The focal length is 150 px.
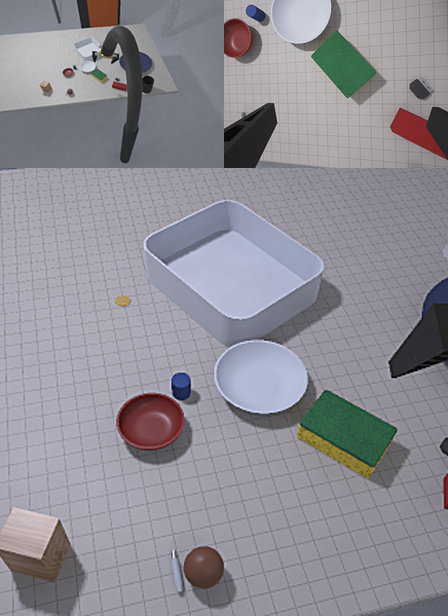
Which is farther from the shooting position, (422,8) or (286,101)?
(286,101)

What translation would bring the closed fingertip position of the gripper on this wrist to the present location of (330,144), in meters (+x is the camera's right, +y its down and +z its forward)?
(-0.021, 0.102, 0.205)

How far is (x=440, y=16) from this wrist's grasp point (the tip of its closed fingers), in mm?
267

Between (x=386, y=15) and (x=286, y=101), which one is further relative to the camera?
(x=286, y=101)

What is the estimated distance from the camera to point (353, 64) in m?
0.259

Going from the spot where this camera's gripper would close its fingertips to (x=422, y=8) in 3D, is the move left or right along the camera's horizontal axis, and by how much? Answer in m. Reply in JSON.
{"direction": "right", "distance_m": 0.140}

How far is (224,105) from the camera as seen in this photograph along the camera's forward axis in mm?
363

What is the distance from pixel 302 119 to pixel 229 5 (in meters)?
0.314

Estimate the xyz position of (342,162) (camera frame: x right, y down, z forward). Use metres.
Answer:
(0.013, 0.158, 0.303)

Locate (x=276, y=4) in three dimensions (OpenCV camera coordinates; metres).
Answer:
(-0.119, -0.161, 0.303)

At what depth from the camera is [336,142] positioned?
305mm

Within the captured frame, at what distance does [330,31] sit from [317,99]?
0.140 metres

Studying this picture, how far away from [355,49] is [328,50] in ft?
0.188

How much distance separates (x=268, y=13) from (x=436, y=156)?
434mm

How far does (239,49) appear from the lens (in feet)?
1.129

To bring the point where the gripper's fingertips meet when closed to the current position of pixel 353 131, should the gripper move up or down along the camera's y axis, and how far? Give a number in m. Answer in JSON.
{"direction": "down", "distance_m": 0.073}

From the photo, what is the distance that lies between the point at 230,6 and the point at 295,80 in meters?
0.238

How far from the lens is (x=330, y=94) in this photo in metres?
0.304

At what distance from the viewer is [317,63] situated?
10.78 inches

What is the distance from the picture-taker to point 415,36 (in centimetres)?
26.8

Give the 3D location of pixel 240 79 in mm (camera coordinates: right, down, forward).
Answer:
(-223, -9, 351)

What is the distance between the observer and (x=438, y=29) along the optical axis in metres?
0.260

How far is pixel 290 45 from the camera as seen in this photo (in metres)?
0.321

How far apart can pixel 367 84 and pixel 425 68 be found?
0.105 meters

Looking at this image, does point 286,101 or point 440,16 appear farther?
point 286,101
